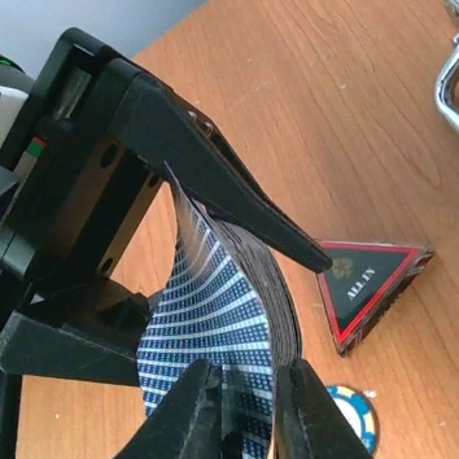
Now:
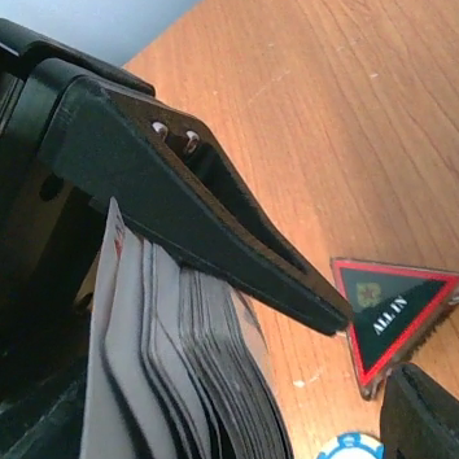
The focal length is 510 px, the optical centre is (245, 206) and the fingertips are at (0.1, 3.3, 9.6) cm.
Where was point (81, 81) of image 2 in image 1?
[142, 75]
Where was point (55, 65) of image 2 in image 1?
[120, 64]
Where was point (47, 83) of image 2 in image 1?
[116, 76]
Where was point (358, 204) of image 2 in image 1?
[331, 194]
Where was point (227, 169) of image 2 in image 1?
[232, 153]
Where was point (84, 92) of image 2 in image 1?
[145, 84]
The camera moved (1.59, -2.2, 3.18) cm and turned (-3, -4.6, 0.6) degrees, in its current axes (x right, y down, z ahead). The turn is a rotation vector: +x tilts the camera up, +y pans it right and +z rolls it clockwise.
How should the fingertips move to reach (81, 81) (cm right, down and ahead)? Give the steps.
Match in image 1: (142, 75)
Lens distortion: small
Corrected for the turn = (142, 75) rotated by (3, 4.6, -0.6) degrees = (181, 49)
Disparity in x = 181 − 81 = 100 px
Pixels from centre = 181 − 245 = -64 px
Depth = (focal length × move right − pixels from centre × move ahead) / disparity = (510 × 1.59 − (-64) × 3.18) / 100 = (810.9 − (-203.52)) / 100 = 1014.42 / 100 = 10.1 cm
Right of the camera = (x − centre x) × depth / focal length = (81 − 245) × 10.1 / 510 = -3.2 cm
Down from the camera = (y − centre y) × depth / focal length = (81 − 206) × 10.1 / 510 = -2.5 cm
From the fingertips = (right, down, depth) − fingertips = (-3.2, -2.5, 10.1) − (0.1, 3.3, 9.6) = (-3.3, -5.8, 0.5) cm
Between the fingers? no
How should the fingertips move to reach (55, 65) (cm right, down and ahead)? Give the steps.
Match in image 1: (120, 64)
Lens distortion: small
Corrected for the turn = (120, 64) rotated by (3, 4.6, -0.6) degrees = (159, 38)
Disparity in x = 159 − 55 = 104 px
Pixels from centre = 159 − 245 = -86 px
Depth = (focal length × move right − pixels from centre × move ahead) / disparity = (510 × 1.59 − (-86) × 3.18) / 104 = (810.9 − (-273.48)) / 104 = 1084.38 / 104 = 10.4 cm
Right of the camera = (x − centre x) × depth / focal length = (55 − 245) × 10.4 / 510 = -3.9 cm
Down from the camera = (y − centre y) × depth / focal length = (65 − 206) × 10.4 / 510 = -2.9 cm
From the fingertips = (right, down, depth) − fingertips = (-3.9, -2.9, 10.4) − (0.1, 3.3, 9.6) = (-4.0, -6.2, 0.8) cm
Between the fingers? no
